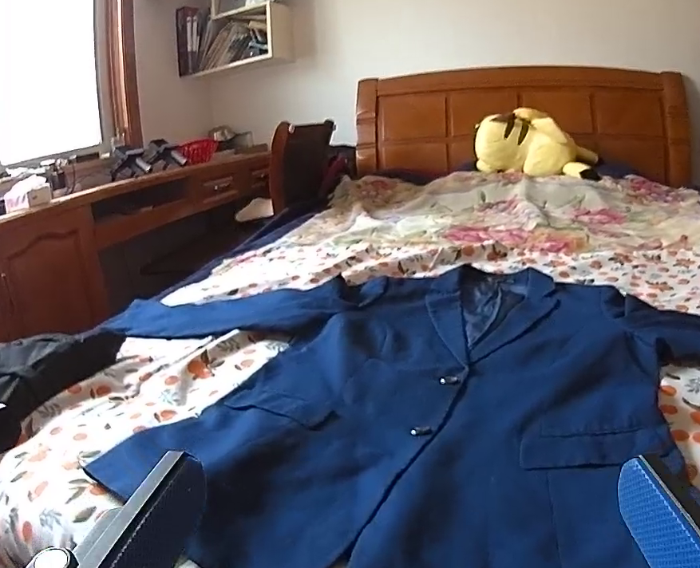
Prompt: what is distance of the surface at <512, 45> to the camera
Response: 1.87m

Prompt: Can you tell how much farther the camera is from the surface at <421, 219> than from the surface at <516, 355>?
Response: 0.87m

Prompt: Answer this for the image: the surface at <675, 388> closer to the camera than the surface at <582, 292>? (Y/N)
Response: Y

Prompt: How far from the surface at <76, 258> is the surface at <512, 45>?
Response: 1.87m

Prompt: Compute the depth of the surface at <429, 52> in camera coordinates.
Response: 2.02m

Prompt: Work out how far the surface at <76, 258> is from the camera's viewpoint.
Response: 1.28m

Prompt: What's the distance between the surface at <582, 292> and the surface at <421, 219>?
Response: 0.78m

